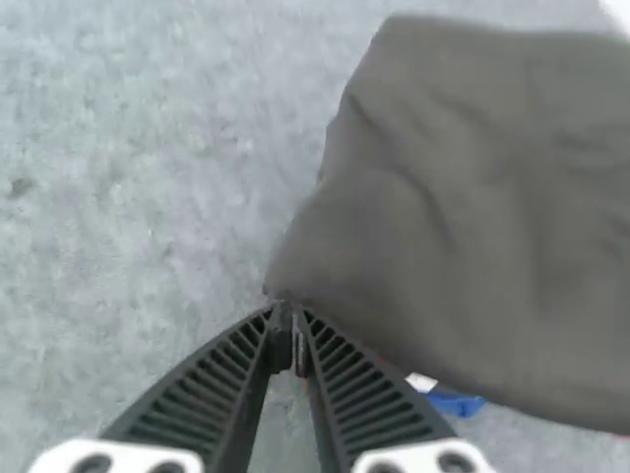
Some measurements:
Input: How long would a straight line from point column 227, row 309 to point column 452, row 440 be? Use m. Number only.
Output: 0.157
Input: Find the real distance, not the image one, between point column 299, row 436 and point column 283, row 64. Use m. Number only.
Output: 0.233
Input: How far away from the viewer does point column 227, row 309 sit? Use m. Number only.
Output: 0.218
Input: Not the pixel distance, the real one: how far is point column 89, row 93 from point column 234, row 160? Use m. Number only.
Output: 0.094
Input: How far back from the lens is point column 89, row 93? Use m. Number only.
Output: 0.261
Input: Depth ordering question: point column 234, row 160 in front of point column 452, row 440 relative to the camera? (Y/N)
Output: N
